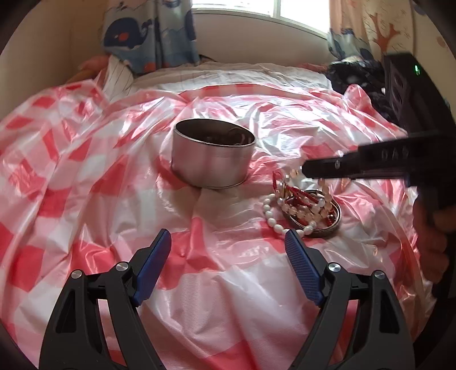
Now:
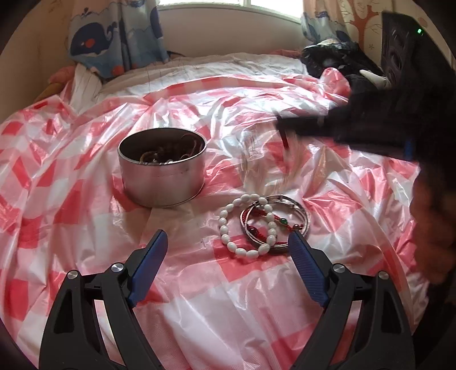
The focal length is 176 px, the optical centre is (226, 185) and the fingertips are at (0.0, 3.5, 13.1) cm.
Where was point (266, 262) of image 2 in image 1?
[308, 242]
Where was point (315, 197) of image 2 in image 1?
[343, 194]
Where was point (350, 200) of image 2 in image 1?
[373, 199]
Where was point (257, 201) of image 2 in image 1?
[296, 194]
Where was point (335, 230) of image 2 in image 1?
[362, 220]
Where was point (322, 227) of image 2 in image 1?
[352, 217]
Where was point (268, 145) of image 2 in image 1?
[303, 147]
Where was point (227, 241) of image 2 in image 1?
[273, 223]
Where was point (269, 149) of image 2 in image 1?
[304, 151]
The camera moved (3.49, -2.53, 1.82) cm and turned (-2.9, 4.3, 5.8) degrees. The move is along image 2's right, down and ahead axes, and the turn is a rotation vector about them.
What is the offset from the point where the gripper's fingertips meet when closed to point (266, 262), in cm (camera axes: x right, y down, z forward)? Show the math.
Match in image 1: (308, 242)
Lens distortion: noticeable, but triangulation still works here
Corrected for the turn = (308, 242) rotated by (2.9, -4.3, -5.8) degrees = (296, 223)
Parallax in y = 223 − 262 = -39 px
Pixels from centre = 223 − 185 = 38 px
Depth = (focal length × move down − pixels from centre × move ahead) / parallax = (176 × (-2.53) − 38 × 1.82) / (-39) = (-445.28 − 69.16) / (-39) = -514.44 / (-39) = 13.2 cm
Right of the camera ≈ 3.2 cm
Down from the camera ≈ 6.3 cm
Offset = (right, down, depth) − fingertips = (3.2, 6.3, 13.2) − (0.0, 3.5, 13.1) = (3.2, 2.8, 0.1) cm
Between the fingers? no
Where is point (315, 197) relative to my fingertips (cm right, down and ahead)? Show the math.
Match in image 1: (343, 194)
Lens distortion: noticeable, but triangulation still works here
Corrected for the turn = (343, 194) rotated by (2.9, -4.3, -5.8) degrees = (325, 174)
Parallax in y = 174 − 197 = -23 px
Pixels from centre = 174 − 185 = -11 px
Depth = (focal length × move down − pixels from centre × move ahead) / parallax = (176 × (-2.53) − (-11) × 1.82) / (-23) = (-445.28 − (-20.02)) / (-23) = -425.26 / (-23) = 18.5 cm
Right of the camera ≈ 10.2 cm
Down from the camera ≈ 1.3 cm
Offset = (right, down, depth) − fingertips = (10.2, 1.3, 18.5) − (0.0, 3.5, 13.1) = (10.2, -2.2, 5.4) cm
Between the fingers? no
